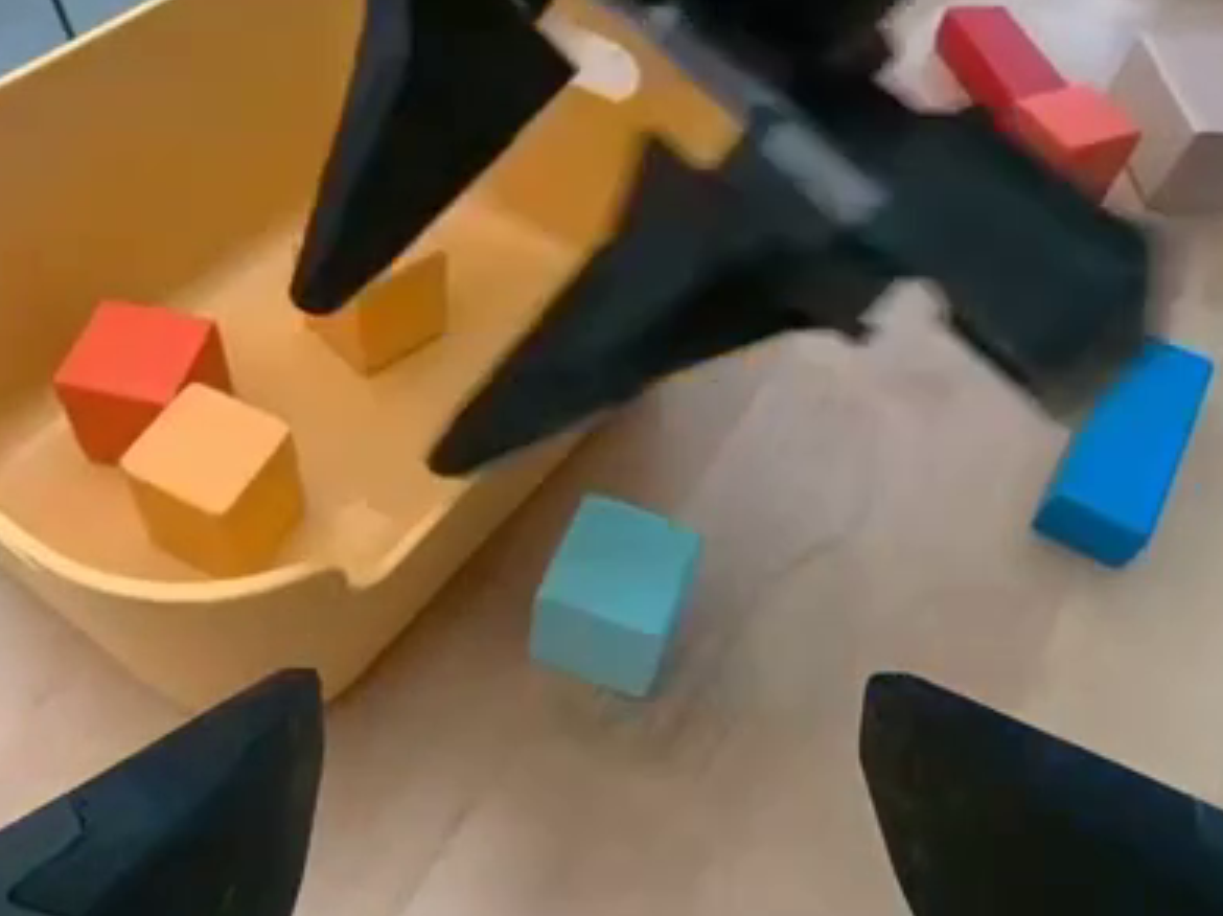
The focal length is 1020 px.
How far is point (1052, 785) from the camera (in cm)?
7.7
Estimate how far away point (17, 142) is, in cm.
23.1
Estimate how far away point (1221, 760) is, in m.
0.232
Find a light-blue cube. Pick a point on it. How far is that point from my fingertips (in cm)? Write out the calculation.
Where the fingertips would meet: pixel (595, 735), depth ≈ 11.0 cm
Light-blue cube: pixel (609, 594), depth ≈ 21.5 cm
Forward = object depth - fingertip depth = 21.5 - 11.0 = 10.5 cm
Right of the fingertips ≈ 1.3 cm
Down from the fingertips ≈ -1.1 cm
Straight-line distance = √(forward² + right² + down²) = √(10.5² + 1.3² + (-1.1)²) = 10.6 cm
